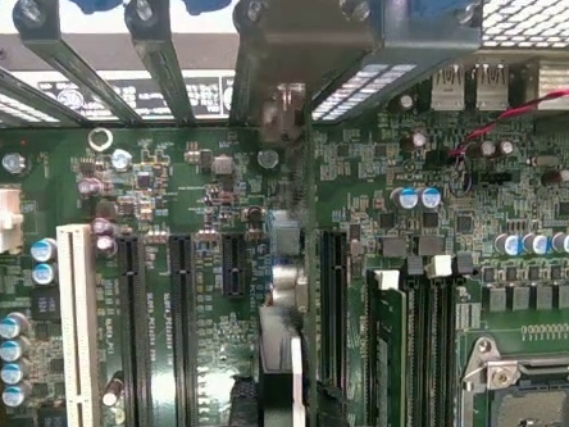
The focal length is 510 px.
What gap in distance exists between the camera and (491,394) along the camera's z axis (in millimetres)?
220

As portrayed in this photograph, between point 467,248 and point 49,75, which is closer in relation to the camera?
point 49,75

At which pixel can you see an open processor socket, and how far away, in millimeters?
[544,419], 223 millimeters

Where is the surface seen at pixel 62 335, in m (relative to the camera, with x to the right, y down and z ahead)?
(-0.089, 0.049, 0.196)

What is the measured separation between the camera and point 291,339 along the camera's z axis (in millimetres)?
129

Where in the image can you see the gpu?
(285, 349)

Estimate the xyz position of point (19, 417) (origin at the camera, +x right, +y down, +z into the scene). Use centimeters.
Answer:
(-10.7, 8.2, 19.3)

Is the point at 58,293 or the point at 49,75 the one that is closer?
the point at 49,75

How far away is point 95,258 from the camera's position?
0.20 metres

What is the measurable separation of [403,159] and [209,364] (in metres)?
0.12

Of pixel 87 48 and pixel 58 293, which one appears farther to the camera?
pixel 58 293

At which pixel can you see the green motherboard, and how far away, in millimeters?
(182, 194), 202 millimeters

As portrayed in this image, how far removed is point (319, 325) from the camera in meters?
0.21

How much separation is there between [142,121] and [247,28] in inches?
4.35

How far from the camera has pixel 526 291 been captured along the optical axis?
21.5 cm

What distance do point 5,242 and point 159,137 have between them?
70mm

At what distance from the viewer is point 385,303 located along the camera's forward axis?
0.647 ft

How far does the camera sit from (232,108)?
0.17 meters

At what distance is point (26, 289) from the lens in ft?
0.64

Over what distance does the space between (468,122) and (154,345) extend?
0.16m
